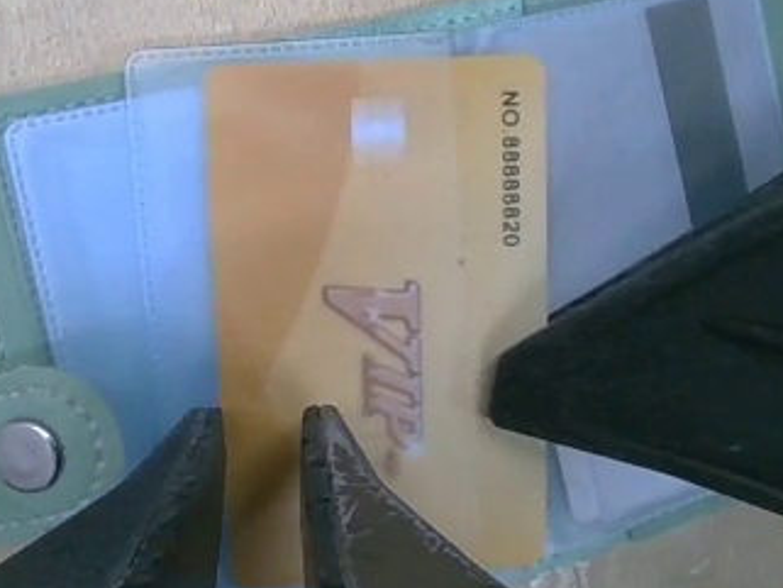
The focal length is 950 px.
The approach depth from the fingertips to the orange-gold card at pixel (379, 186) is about 3.1 centimetres.
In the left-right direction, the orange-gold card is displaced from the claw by 1.9 centimetres right.
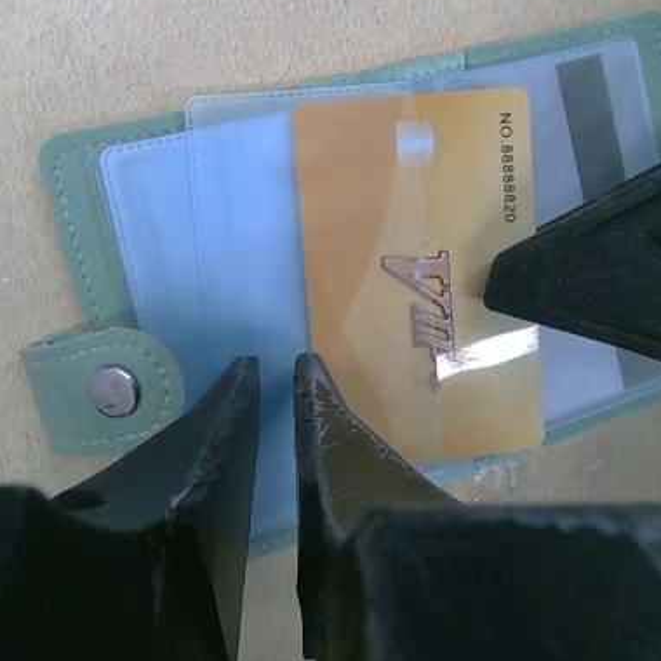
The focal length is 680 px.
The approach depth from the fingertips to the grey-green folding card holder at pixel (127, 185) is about 2.6 centimetres.
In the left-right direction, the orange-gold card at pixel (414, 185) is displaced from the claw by 3.2 centimetres right.
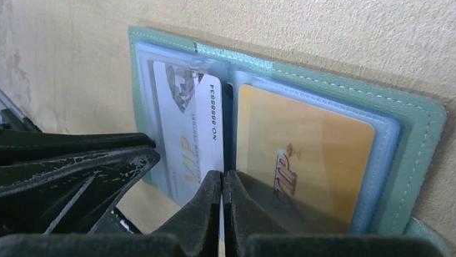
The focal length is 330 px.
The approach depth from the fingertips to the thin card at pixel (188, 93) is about 3.2 centimetres.
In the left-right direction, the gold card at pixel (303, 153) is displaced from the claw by 3.0 centimetres right.
